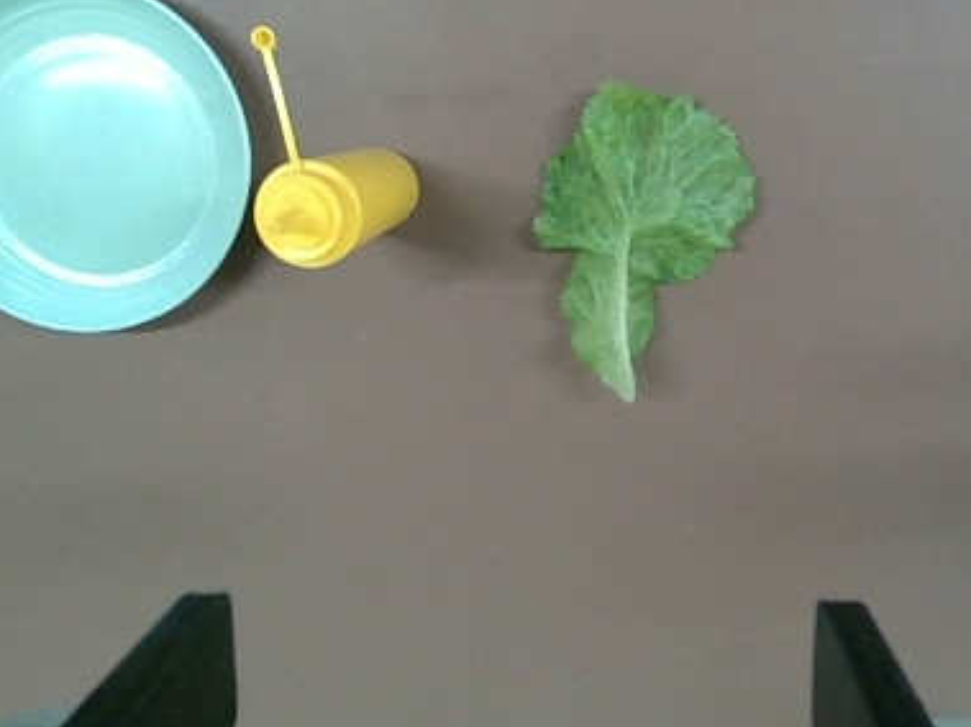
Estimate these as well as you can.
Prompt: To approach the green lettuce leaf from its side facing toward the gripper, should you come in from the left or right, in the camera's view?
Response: Left

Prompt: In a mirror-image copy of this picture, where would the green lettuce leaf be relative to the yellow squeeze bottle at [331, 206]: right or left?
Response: Left

